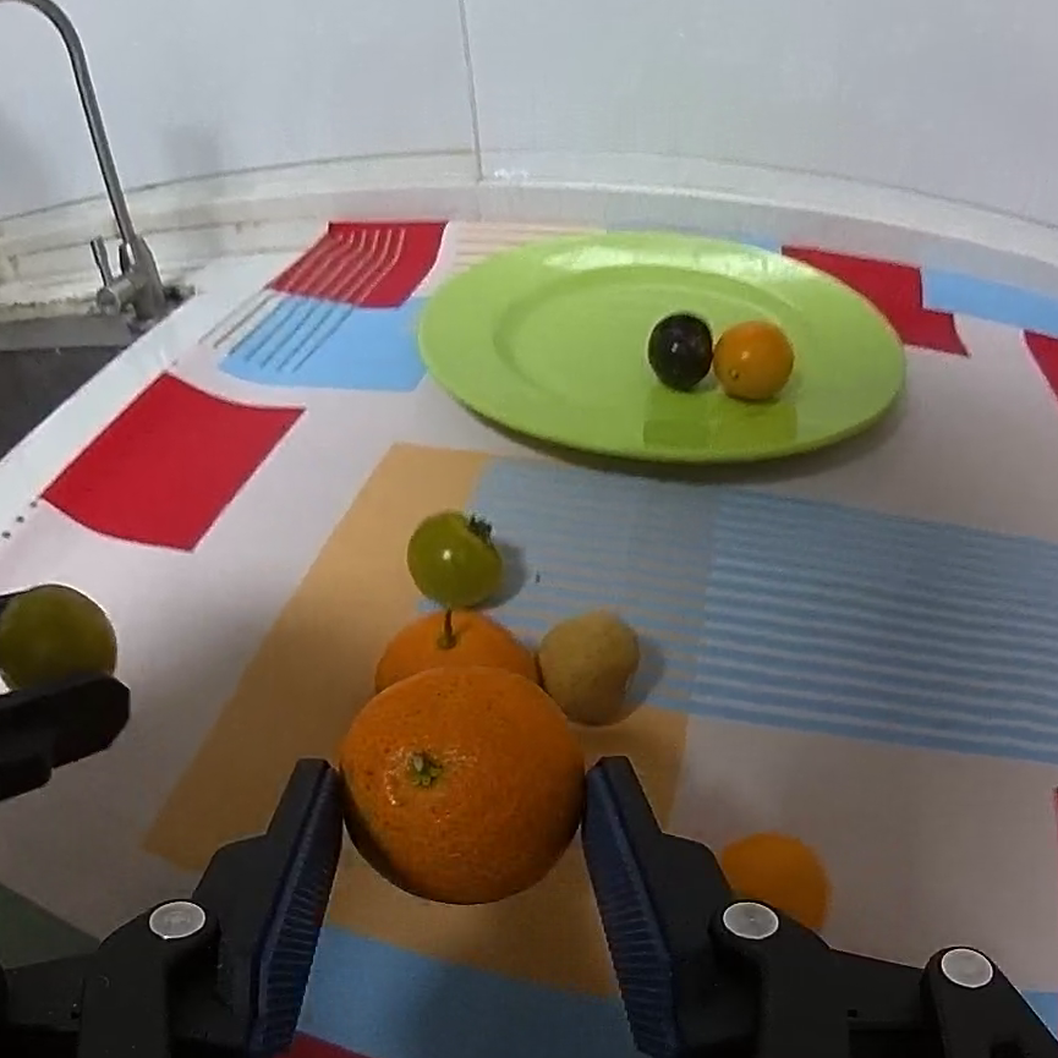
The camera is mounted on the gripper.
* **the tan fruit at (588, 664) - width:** 0.025 m
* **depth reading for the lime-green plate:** 0.329 m
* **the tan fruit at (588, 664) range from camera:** 0.180 m
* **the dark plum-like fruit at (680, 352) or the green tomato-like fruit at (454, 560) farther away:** the dark plum-like fruit
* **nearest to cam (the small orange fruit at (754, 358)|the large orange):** the large orange
